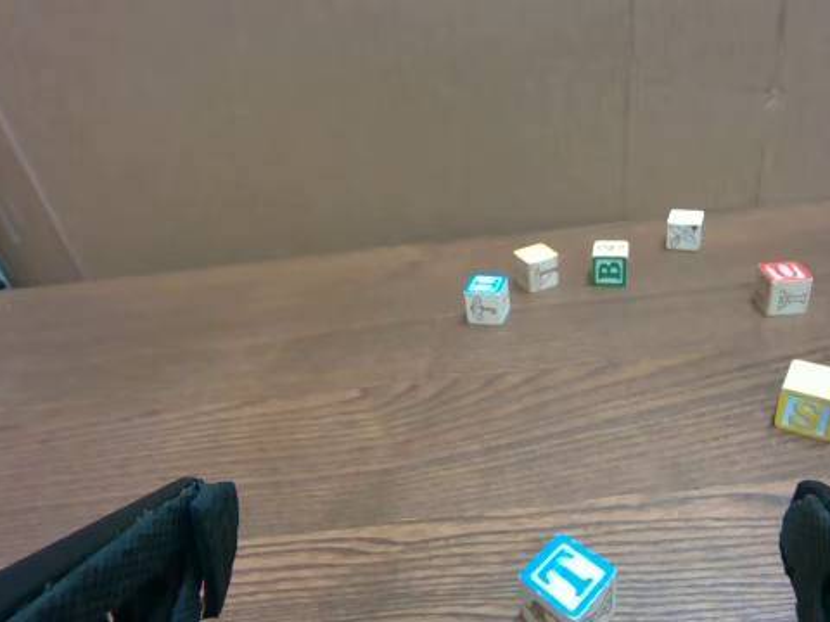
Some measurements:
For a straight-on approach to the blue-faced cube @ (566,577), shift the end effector 33 mm to the right and 126 mm down.
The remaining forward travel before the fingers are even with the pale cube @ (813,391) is 190 mm.
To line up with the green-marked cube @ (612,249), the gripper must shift right.
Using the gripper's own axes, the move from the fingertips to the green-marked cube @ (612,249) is 110 mm to the right, 95 mm down and 396 mm forward.
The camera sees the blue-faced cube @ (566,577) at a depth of 228 mm.
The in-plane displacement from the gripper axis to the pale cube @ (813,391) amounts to 183 mm to the right and 104 mm down.
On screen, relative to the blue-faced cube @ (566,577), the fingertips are higher.
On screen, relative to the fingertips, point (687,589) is lower.
